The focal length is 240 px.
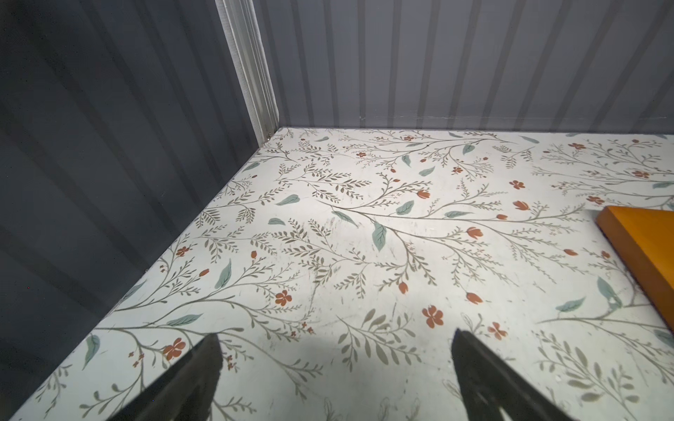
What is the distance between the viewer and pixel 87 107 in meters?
0.24

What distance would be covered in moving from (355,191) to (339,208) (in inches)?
1.44

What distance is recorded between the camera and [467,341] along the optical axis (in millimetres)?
86

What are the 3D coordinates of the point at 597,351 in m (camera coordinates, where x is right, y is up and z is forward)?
(0.179, -0.090, 0.162)

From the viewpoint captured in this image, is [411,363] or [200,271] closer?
[411,363]

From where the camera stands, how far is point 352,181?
334 millimetres

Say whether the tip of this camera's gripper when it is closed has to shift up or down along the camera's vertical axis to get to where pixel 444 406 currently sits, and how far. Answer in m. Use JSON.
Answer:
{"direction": "down", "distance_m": 0.065}

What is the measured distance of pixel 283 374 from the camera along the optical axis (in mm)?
170

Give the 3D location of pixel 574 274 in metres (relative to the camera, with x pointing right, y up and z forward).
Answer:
(0.205, -0.051, 0.203)

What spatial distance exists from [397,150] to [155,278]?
35.2cm

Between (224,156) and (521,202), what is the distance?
455mm

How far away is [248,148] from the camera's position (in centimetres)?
49.6

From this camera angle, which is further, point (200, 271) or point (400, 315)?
point (200, 271)

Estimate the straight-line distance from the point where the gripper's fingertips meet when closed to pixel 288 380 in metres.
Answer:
0.10

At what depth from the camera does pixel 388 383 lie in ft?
0.53

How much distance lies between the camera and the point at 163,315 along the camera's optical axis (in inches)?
8.35

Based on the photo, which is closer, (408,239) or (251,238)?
(408,239)

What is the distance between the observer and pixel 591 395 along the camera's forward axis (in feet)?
0.48

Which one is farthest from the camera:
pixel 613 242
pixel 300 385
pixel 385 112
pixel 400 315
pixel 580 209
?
pixel 385 112

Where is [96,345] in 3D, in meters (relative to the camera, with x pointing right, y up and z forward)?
(-0.203, -0.106, 0.198)

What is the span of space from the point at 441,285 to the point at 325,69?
1.348 ft

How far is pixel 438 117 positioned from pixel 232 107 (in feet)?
1.27

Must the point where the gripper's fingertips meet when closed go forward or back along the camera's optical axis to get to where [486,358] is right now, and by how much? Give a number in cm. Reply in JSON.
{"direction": "back", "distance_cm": 1.8}

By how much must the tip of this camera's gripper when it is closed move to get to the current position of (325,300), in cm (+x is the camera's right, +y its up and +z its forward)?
(-0.9, -2.3, 11.4)

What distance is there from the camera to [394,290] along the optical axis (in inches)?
8.24

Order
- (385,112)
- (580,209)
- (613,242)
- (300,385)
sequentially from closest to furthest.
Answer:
1. (300,385)
2. (613,242)
3. (580,209)
4. (385,112)

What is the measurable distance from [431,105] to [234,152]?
382 millimetres
